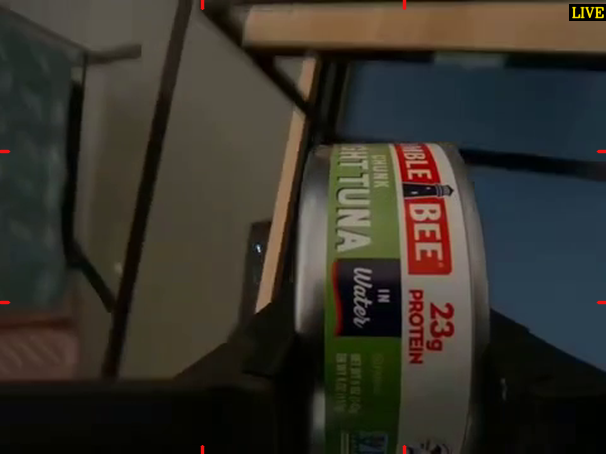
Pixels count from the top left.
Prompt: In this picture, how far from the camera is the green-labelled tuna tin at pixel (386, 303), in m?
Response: 0.07

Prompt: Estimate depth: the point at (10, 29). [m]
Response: 1.41

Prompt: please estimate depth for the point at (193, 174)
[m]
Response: 1.44

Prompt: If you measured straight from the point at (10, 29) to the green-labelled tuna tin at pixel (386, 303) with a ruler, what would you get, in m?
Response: 1.78

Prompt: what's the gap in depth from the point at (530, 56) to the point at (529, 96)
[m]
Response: 0.13

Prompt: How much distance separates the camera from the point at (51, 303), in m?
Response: 1.50

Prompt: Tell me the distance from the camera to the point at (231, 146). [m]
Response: 1.39

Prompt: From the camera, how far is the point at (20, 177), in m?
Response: 1.44

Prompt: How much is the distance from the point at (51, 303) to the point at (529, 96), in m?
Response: 1.65

